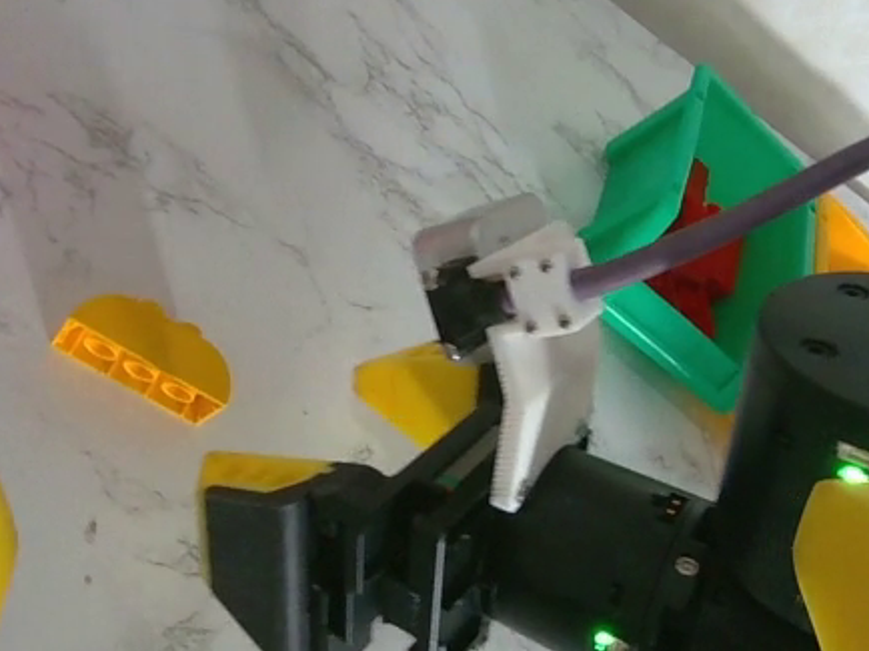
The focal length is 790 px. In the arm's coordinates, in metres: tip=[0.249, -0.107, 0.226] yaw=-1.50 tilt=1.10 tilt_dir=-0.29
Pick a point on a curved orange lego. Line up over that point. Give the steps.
Curved orange lego: at (125, 339)
Where the gripper would land: (30, 605)
Error right in the picture ≈ 0.007 m
Error up in the picture ≈ 0.086 m
Picture right, in the arm's axes = (cos(yaw), sin(yaw)) = (cos(-1.50), sin(-1.50)) = (0.071, -0.997)
Picture up, in the arm's axes = (-sin(yaw), cos(yaw)) = (0.997, 0.071)
Move = error right × picture right + error up × picture up = 0.007 × (0.071, -0.997) + 0.086 × (0.997, 0.071) = (0.086, -0.001) m
Goal = tip + move = (0.249, -0.107) + (0.086, -0.001) = (0.335, -0.108) m
Length of the move = √(0.086² + (-0.001)²) = 0.086 m
Lined up before the move (within 0.02 m)? 0.086 ≥ 0.02, so no
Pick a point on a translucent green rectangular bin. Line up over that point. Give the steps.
Translucent green rectangular bin: at (641, 149)
Where the gripper would land: (30, 605)
Error right in the picture ≈ 0.300 m
Error up in the picture ≈ 0.282 m
Picture right, in the arm's axes = (cos(yaw), sin(yaw)) = (cos(-1.50), sin(-1.50)) = (0.071, -0.997)
Picture up, in the arm's axes = (-sin(yaw), cos(yaw)) = (0.997, 0.071)
Move = error right × picture right + error up × picture up = 0.300 × (0.071, -0.997) + 0.282 × (0.997, 0.071) = (0.302, -0.279) m
Goal = tip + move = (0.249, -0.107) + (0.302, -0.279) = (0.551, -0.386) m
Length of the move = √(0.302² + (-0.279)²) = 0.411 m
Lined up before the move (within 0.02 m)? 0.411 ≥ 0.02, so no
